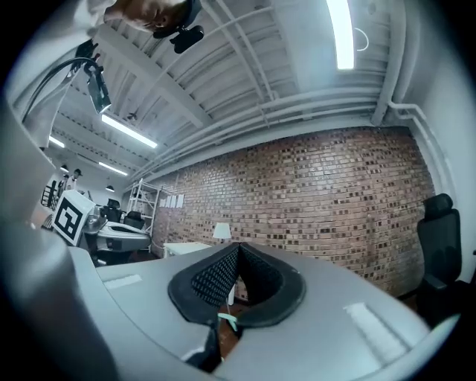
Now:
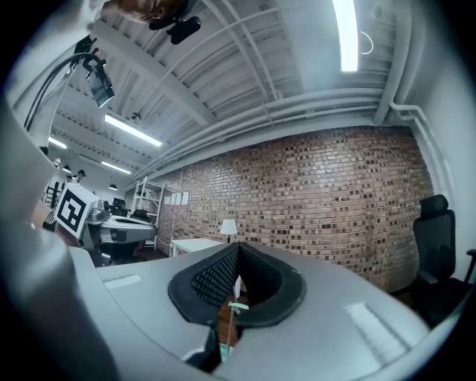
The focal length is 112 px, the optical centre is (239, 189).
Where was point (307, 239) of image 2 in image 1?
[305, 244]
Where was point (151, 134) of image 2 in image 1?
[148, 135]
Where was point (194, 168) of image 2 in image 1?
[190, 170]
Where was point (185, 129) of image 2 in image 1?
[182, 130]
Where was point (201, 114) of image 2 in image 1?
[197, 116]
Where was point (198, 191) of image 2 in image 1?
[193, 194]
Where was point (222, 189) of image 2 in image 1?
[217, 192]
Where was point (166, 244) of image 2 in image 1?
[161, 247]
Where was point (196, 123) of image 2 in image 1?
[192, 125]
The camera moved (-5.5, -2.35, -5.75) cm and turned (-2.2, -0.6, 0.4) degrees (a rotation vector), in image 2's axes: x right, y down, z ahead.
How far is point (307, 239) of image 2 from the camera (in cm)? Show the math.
Same point in image 1: (305, 244)
Lens distortion: too large to triangulate
Depth ≈ 113.6 cm
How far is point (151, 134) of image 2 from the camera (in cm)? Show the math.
Same point in image 1: (148, 135)
Lens distortion: too large to triangulate
Depth ≈ 229.5 cm
